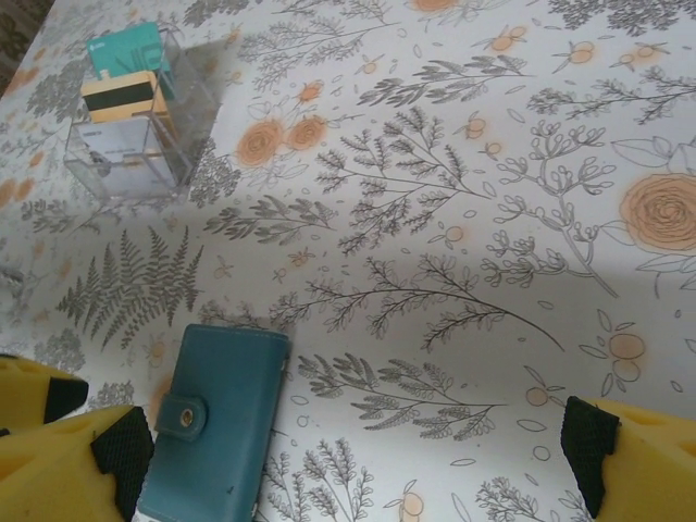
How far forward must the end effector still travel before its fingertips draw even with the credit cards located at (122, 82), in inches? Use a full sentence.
To be level with the credit cards located at (122, 82), the gripper must still advance 11.3 inches.
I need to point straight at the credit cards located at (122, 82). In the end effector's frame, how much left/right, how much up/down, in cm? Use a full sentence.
To line the gripper up with the credit cards located at (122, 82) in its own frame, it should move 17.7 centimeters left and 5.9 centimeters up.
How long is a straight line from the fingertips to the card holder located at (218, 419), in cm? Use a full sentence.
The card holder located at (218, 419) sits 15.9 centimeters from the gripper's fingertips.
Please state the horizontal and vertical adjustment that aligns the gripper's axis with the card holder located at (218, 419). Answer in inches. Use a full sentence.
The alignment correction needed for the card holder located at (218, 419) in gripper coordinates is 2.8 inches left and 4.0 inches down.
